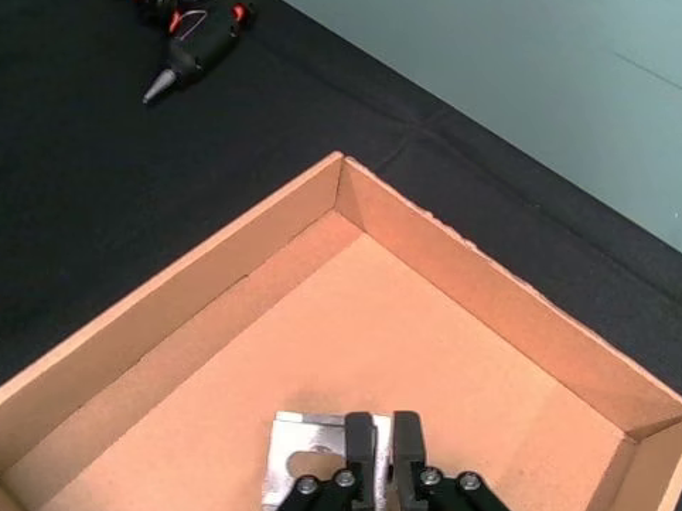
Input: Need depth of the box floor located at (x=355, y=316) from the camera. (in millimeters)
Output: Approximately 273 mm
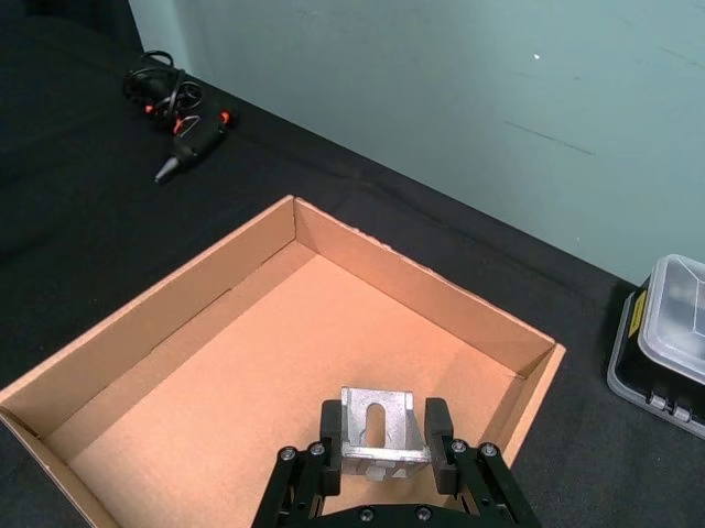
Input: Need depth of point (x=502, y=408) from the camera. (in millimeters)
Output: Approximately 250 mm
